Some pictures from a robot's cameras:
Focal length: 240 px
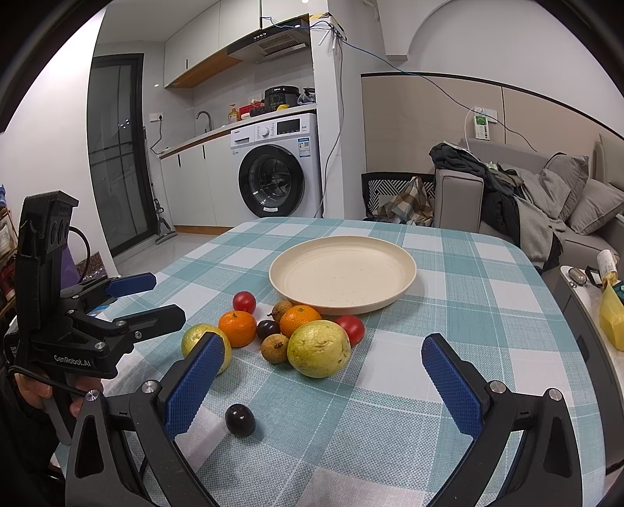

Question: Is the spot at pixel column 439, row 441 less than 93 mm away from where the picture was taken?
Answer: no

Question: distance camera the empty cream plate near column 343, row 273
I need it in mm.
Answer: 341

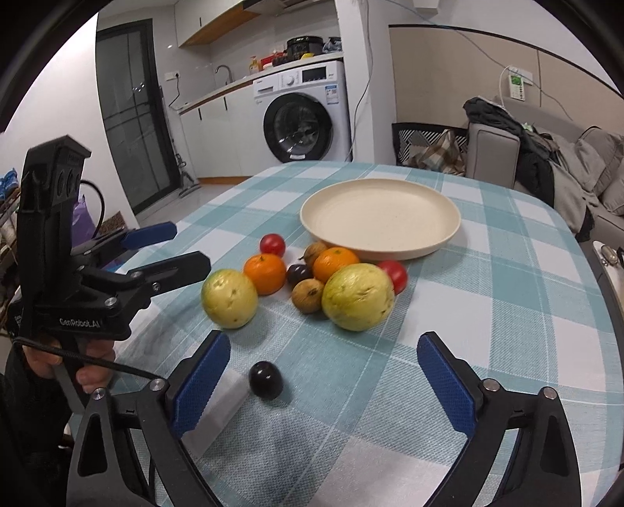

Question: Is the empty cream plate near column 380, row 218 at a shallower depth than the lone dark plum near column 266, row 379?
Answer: no

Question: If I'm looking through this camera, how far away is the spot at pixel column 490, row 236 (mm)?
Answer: 252

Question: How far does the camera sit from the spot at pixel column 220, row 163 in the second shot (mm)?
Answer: 1850

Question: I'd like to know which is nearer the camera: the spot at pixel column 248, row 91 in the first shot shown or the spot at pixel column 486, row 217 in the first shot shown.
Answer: spot at pixel column 486, row 217 in the first shot shown

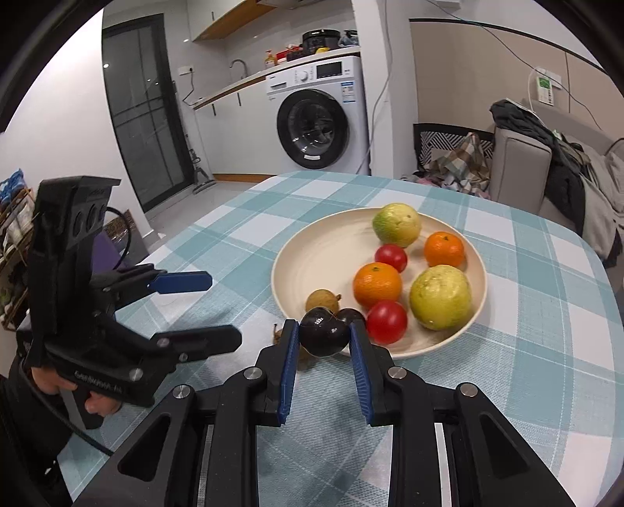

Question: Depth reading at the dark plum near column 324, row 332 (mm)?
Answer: 113

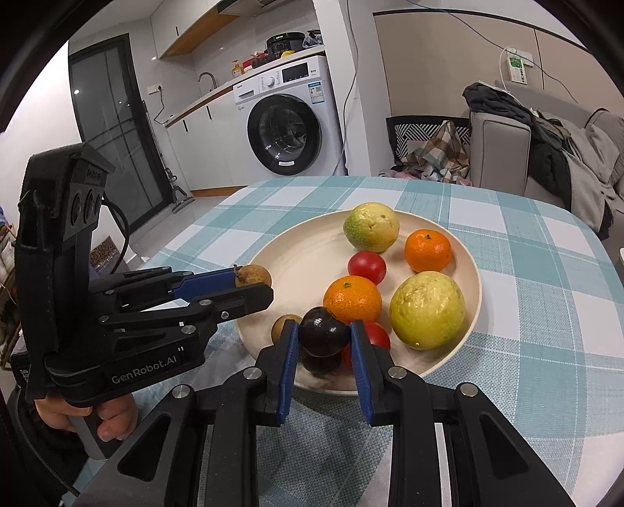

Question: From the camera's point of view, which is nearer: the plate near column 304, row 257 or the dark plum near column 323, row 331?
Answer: dark plum

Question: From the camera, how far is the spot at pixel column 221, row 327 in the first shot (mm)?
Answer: 217

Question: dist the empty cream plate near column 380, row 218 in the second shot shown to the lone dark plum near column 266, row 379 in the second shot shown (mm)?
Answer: 240

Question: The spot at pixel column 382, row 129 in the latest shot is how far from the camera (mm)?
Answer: 1174

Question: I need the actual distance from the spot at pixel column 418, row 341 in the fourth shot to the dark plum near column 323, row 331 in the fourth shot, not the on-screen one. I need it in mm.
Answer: 54

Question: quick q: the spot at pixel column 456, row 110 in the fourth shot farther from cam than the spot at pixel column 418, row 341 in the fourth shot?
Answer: yes

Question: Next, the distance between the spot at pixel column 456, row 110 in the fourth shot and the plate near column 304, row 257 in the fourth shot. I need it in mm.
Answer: 1496

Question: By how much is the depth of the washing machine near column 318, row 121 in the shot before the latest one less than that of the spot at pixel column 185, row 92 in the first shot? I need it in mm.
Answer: 422

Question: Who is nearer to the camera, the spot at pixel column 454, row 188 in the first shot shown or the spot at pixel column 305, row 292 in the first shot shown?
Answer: spot at pixel column 305, row 292 in the first shot shown

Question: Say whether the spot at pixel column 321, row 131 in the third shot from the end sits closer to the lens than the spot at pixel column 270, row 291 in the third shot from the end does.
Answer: no

